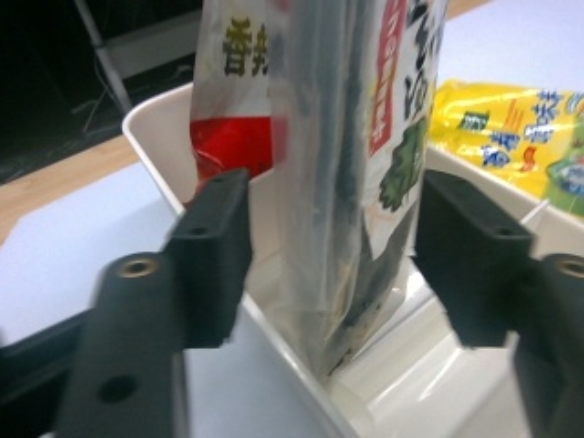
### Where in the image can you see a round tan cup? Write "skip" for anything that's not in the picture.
skip

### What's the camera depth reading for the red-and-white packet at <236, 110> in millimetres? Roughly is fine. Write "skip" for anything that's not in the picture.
about 205 millimeters

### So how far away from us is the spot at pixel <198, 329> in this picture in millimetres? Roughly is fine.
about 84 millimeters

